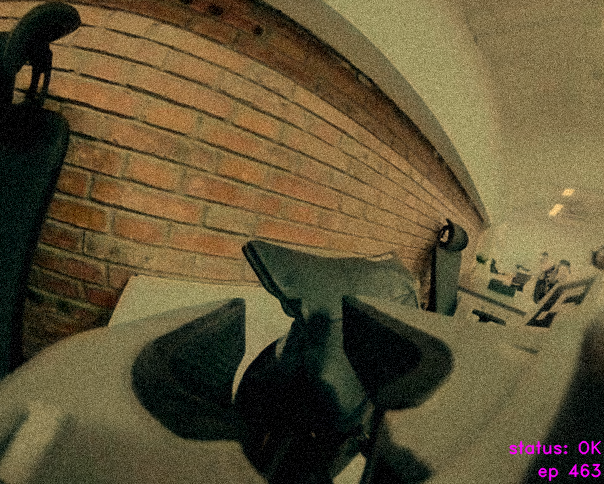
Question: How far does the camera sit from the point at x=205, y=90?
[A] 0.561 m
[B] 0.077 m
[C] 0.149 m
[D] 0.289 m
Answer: [D]

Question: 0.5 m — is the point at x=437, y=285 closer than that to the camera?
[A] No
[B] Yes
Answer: [A]

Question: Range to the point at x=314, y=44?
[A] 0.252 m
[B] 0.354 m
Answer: [B]

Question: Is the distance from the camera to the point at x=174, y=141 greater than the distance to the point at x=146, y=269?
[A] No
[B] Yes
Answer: [A]

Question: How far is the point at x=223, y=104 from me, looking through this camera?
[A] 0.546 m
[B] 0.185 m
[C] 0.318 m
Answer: [C]

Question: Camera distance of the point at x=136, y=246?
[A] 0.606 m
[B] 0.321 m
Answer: [B]

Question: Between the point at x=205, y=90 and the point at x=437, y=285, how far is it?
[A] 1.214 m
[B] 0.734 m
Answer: [A]

